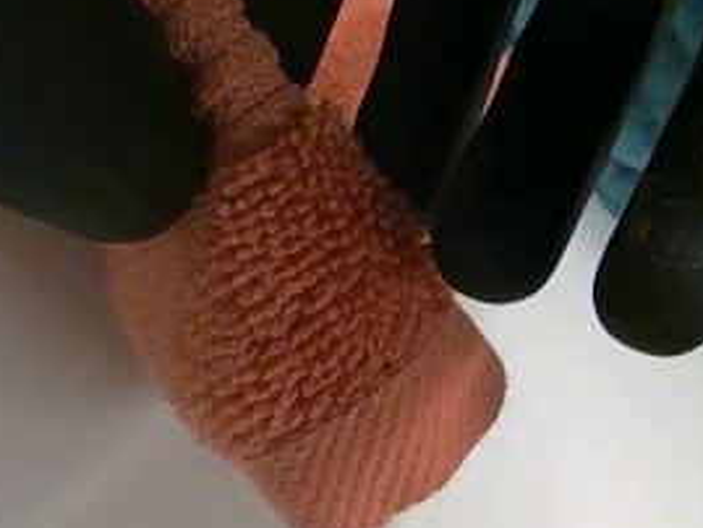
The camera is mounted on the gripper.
What's the camera's distance to the point at (210,477)?
Answer: roughly 0.175 m
Where along the depth axis is the point at (633,307), counting from the camera?
Answer: roughly 0.115 m
For the log: distance between the point at (210,477) and the point at (542,262)?
Answer: roughly 0.077 m
Would you say the point at (173,526) lies more than 0.4 m from where the camera is?
Answer: no
